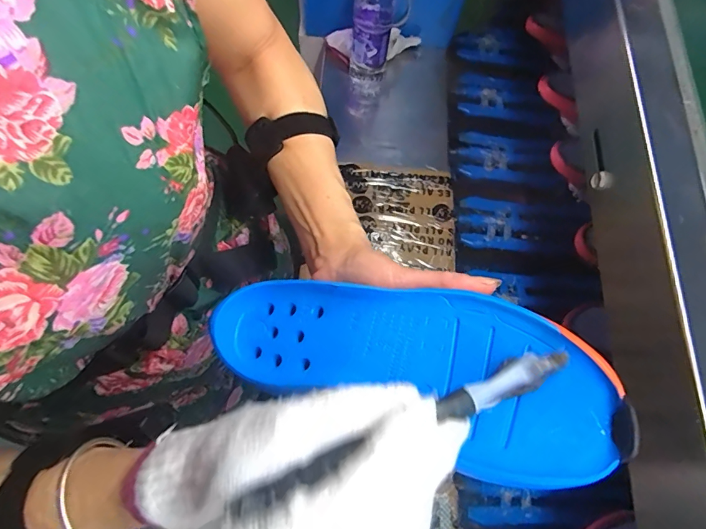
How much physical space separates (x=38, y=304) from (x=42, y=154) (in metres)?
0.073

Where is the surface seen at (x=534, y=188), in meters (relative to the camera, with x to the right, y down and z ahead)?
(0.329, -0.136, 0.745)

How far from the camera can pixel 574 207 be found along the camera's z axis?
72.5cm

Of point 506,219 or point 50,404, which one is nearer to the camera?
point 50,404

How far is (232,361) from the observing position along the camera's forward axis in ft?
0.923

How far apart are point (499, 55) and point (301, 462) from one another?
35.58 inches

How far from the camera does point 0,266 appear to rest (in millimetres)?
188

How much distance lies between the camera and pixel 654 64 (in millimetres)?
334

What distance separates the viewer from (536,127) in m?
0.784

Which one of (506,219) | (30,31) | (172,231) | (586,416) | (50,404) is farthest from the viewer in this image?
(506,219)

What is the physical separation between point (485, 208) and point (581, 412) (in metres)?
0.569

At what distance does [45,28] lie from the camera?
168 mm

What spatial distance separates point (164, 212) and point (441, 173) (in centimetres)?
56.1

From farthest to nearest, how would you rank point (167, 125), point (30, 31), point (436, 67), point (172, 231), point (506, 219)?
point (436, 67)
point (506, 219)
point (172, 231)
point (167, 125)
point (30, 31)

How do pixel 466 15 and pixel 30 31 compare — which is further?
pixel 466 15

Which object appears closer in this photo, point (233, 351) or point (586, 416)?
point (586, 416)

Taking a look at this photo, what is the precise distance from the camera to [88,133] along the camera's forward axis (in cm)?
18.9

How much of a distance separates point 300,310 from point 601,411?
0.186m

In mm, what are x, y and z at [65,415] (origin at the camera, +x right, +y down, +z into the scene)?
(-280, 148, 428)

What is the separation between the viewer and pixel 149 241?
0.780ft

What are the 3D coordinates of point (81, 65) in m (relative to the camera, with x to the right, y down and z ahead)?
(-0.112, -0.083, 0.182)

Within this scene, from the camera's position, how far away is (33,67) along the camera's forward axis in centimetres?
16.7

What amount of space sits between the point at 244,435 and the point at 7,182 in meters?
0.142
